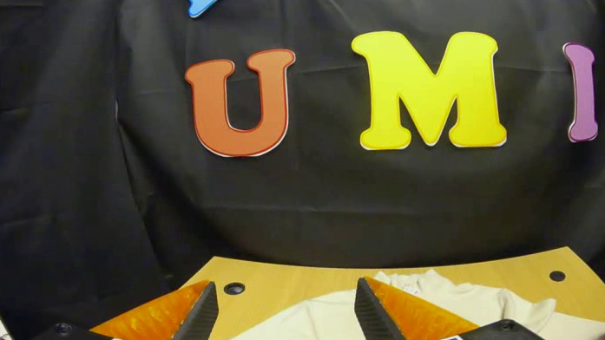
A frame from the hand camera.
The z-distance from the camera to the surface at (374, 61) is 21 inches.
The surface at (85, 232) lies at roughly 24 inches from the camera.
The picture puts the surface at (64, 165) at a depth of 22 inches.
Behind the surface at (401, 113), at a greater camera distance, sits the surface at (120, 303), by 5 inches.
